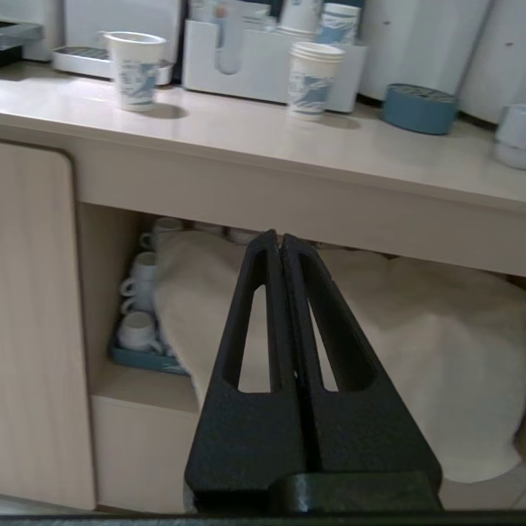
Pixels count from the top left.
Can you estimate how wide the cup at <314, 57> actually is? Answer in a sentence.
From the image, the width of the cup at <314, 57> is estimated at 63 millimetres.
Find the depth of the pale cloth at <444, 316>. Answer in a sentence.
The camera's distance to the pale cloth at <444, 316> comes out to 827 millimetres.
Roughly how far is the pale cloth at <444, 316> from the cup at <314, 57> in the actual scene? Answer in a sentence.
Measured in 3D, the distance from the pale cloth at <444, 316> to the cup at <314, 57> is 480 millimetres.
